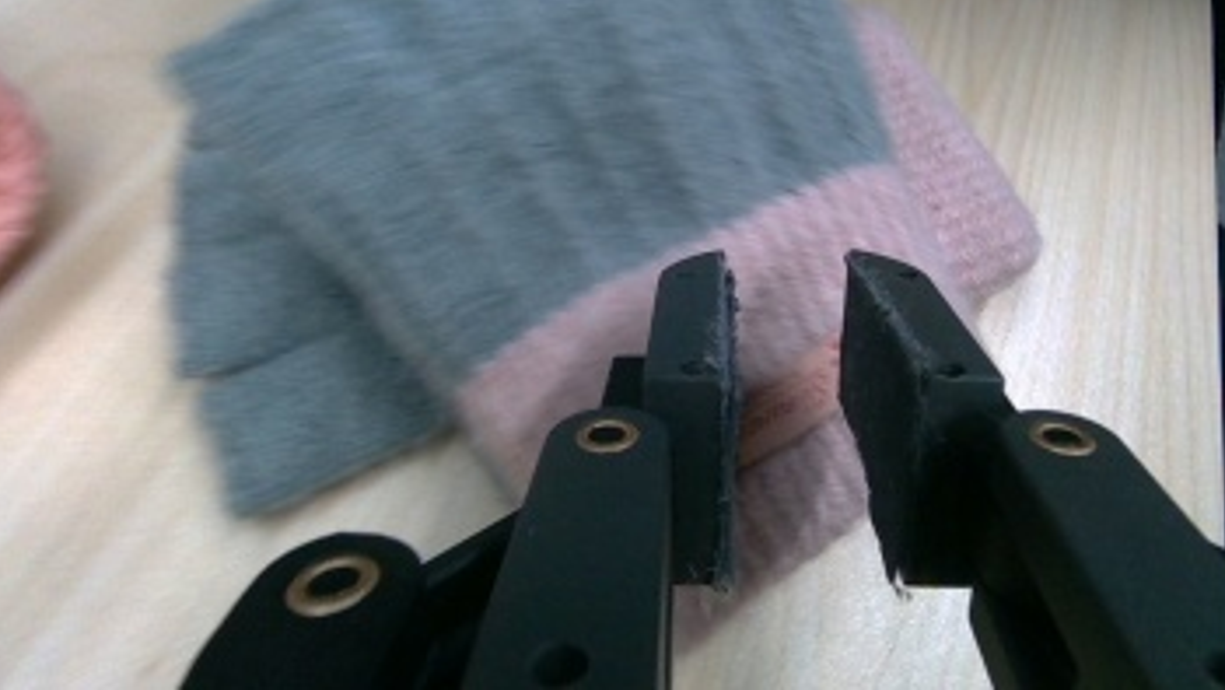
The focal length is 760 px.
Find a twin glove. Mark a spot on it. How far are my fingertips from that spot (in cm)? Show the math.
Where the fingertips would meet: at (786, 320), depth ≈ 11.4 cm
Twin glove: at (565, 89), depth ≈ 12.7 cm
Ahead = object depth − fingertip depth = 12.7 − 11.4 = 1.3 cm
Right of the fingertips ≈ -3.6 cm
Down from the fingertips ≈ -3.8 cm
Total distance = √(ahead² + right² + down²) = √(1.3² + (-3.6)² + (-3.8)²) = 5.4 cm
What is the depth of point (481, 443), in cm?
10.2
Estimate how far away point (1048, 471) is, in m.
0.064
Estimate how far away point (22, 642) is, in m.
0.111
